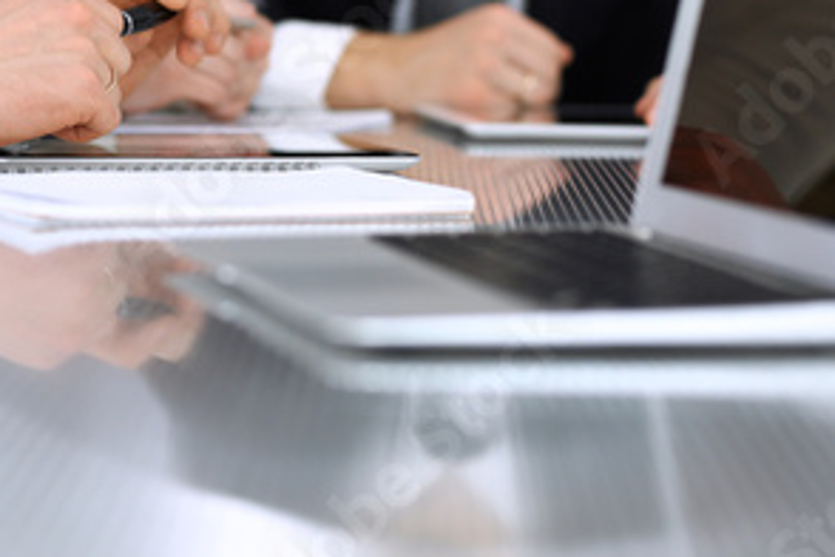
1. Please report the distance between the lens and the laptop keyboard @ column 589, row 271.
About 0.885 m.
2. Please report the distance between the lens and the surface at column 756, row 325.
About 0.828 m.
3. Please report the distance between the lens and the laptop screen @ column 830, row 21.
About 0.922 m.
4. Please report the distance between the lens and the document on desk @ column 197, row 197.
About 1.082 m.
